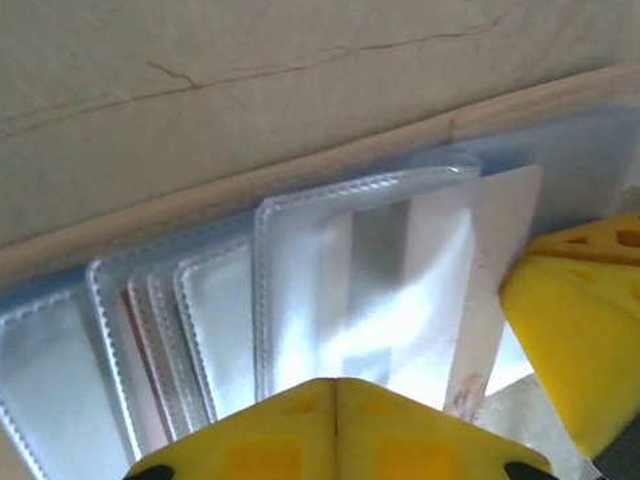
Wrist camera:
After img = np.flipud(img), which side of the top sleeve at (x=366, y=285) is the white card at (x=504, y=234) on, left or right?
Answer:
Right.
Project the centers of the white card at (x=504, y=234) and the top sleeve at (x=366, y=285) onto the image's horizontal axis. Which end of the resulting interval, right or left, comes from the white card at (x=504, y=234)?
Answer:
Right.
